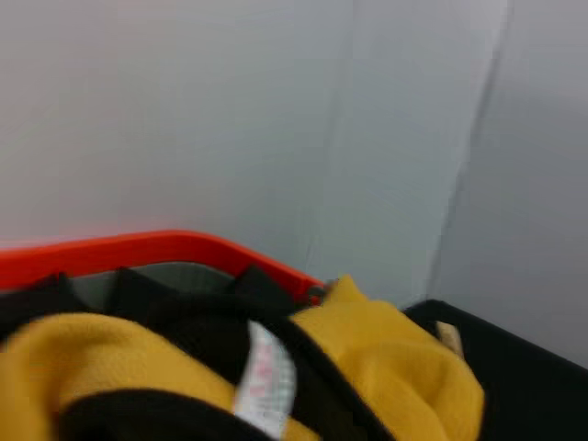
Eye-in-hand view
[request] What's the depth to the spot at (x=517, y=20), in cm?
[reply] Roughly 78.7 cm.
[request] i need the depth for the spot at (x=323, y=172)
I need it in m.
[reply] That's 0.579 m.
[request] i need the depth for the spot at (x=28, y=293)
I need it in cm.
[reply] Roughly 34.3 cm.
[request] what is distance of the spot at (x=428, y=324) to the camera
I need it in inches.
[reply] 34.1 in.
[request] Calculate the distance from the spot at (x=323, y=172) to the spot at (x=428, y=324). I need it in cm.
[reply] Close to 39.8 cm.
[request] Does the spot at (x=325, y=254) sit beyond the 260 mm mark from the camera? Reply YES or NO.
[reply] YES
